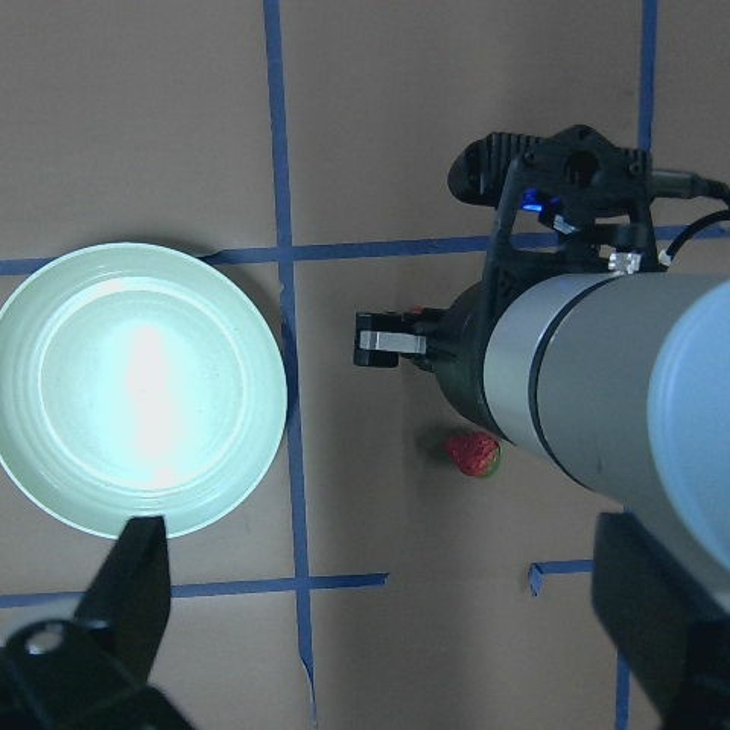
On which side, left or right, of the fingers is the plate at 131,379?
left
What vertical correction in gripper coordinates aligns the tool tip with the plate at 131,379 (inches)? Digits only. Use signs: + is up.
-1.5
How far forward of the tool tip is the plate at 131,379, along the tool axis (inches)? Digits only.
12.3
